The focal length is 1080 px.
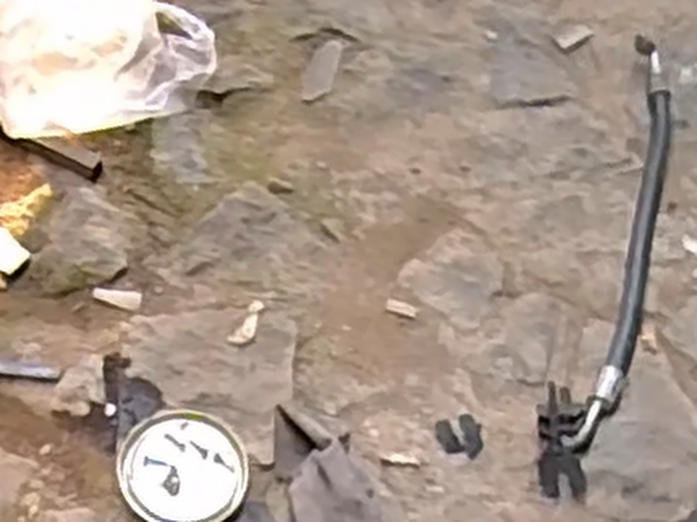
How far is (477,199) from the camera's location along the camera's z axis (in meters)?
1.102

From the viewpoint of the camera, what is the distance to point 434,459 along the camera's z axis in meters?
0.936

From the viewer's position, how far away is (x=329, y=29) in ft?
3.911

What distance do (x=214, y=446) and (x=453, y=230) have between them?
1.113 ft

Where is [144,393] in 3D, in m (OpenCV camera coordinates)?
(-0.175, 0.114, 0.915)

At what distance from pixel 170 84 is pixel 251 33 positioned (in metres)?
0.130

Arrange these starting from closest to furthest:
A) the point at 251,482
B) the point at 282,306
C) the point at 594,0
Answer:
the point at 251,482
the point at 282,306
the point at 594,0

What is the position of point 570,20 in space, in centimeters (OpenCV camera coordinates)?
(23.8, -26.4, 126.3)

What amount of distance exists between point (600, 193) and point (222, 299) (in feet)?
1.324

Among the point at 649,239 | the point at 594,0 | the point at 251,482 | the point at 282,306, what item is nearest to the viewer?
the point at 251,482

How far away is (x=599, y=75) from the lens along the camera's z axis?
1229 mm

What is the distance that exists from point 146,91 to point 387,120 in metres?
0.249

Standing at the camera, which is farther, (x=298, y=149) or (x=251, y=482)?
(x=298, y=149)

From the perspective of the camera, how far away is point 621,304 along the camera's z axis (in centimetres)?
105.0

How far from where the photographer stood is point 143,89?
1082mm

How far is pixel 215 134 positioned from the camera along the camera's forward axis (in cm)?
109.4

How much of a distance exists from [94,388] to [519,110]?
53.1cm

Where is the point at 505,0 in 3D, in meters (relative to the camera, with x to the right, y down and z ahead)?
(0.170, -0.289, 1.265)

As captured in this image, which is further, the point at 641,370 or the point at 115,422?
the point at 641,370

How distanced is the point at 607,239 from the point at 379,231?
0.722 ft

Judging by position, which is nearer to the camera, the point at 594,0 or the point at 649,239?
the point at 649,239

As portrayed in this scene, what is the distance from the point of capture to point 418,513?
2.954ft

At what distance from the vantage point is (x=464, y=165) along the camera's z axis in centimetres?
112.1
